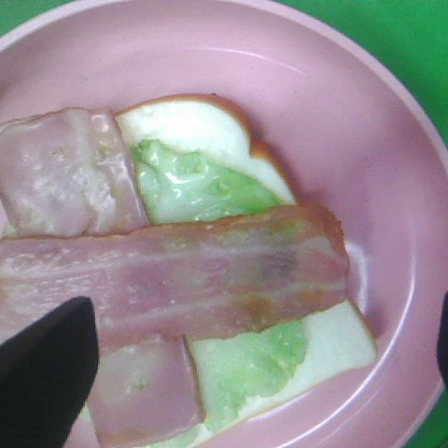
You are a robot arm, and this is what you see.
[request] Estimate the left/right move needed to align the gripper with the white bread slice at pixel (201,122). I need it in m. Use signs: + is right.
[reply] -0.021
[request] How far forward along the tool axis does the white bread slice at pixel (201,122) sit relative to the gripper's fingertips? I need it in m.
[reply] 0.064
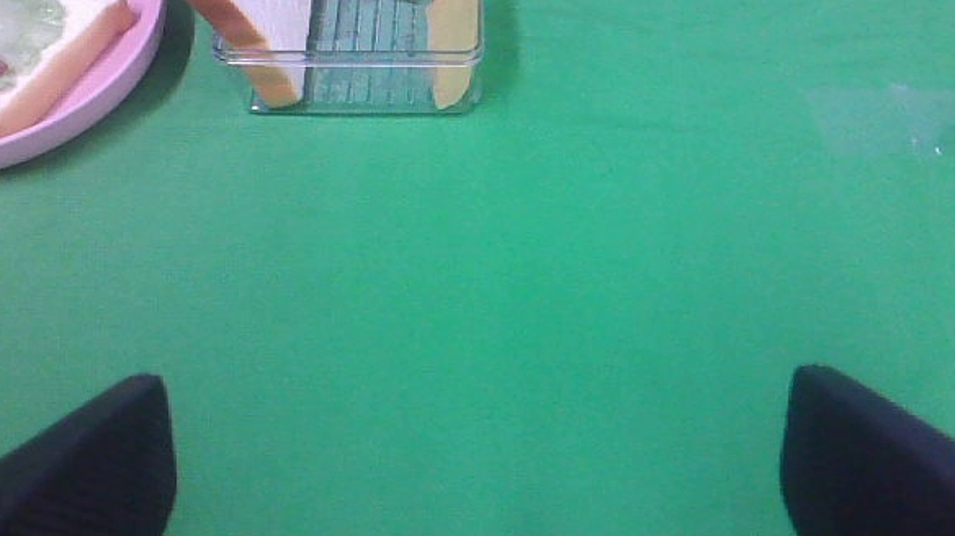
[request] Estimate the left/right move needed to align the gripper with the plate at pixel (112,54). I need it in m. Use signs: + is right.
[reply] -0.186
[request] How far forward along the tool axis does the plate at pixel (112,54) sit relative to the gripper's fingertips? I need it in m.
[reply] 0.344
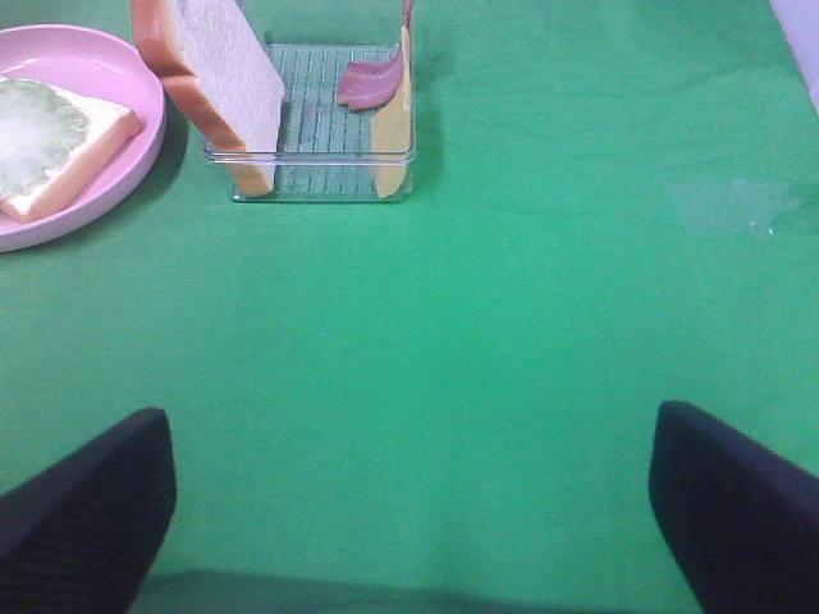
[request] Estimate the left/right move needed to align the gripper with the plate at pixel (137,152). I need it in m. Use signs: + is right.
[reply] -0.178
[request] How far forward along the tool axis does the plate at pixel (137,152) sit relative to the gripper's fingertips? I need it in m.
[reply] 0.344
